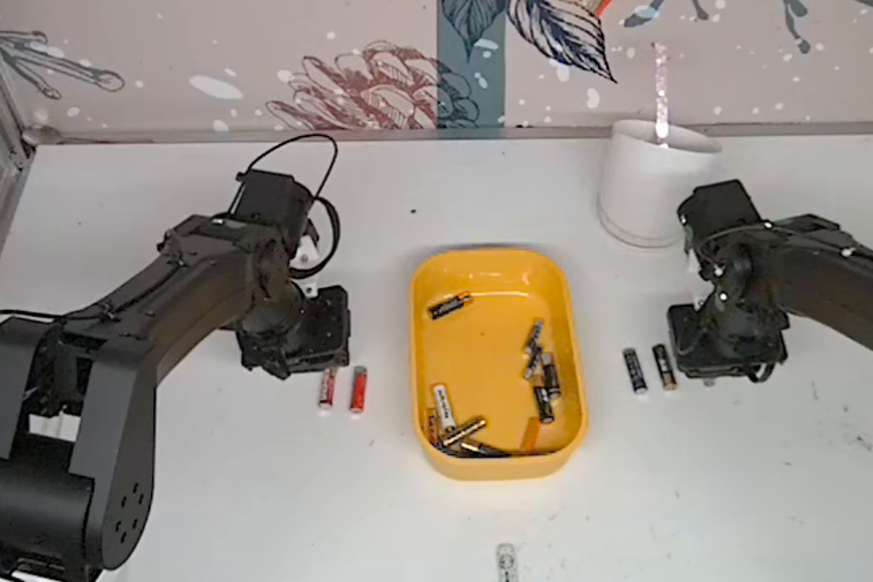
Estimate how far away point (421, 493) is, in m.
0.943
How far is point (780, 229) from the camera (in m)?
0.772
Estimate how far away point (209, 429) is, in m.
0.974
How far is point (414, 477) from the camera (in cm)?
93.9
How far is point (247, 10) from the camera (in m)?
1.146
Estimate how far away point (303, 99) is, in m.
1.248
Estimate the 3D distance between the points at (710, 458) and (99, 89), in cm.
84.6
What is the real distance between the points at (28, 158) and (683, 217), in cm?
83.6
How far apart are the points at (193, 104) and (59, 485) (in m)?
0.786
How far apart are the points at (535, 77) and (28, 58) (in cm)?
62.5
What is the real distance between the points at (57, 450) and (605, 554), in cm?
53.5
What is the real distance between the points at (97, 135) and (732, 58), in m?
0.814
